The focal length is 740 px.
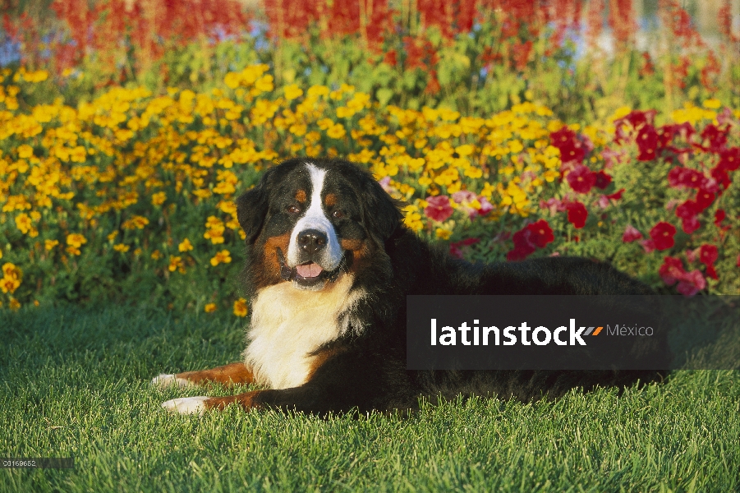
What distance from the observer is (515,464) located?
9.13 feet

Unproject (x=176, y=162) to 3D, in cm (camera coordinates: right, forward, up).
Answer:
(-150, 577, 66)

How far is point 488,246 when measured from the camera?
544 centimetres

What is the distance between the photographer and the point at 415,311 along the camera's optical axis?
375cm

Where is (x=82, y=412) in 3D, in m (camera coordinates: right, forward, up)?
(-1.37, 3.53, -0.79)

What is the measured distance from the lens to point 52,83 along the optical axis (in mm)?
8586

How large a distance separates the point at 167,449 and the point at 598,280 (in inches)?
95.3

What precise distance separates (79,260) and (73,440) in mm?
2825

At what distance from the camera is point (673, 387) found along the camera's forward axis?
4.12 meters

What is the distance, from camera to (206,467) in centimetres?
275

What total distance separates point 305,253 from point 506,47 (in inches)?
213

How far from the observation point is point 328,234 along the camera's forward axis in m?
3.45

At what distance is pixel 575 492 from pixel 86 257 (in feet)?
13.6

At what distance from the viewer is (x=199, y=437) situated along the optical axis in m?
3.07

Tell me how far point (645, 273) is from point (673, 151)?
3.27ft

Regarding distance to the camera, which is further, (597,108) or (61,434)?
(597,108)

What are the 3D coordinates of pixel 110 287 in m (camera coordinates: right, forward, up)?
(-2.02, 5.76, -0.32)

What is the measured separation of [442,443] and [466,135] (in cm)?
395

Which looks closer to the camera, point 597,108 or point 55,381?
point 55,381

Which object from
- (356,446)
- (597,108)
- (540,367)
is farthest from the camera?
(597,108)

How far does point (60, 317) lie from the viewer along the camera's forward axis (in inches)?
202

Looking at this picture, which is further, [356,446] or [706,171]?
[706,171]

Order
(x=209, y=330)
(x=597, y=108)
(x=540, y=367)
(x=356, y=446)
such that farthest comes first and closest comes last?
(x=597, y=108) → (x=209, y=330) → (x=540, y=367) → (x=356, y=446)
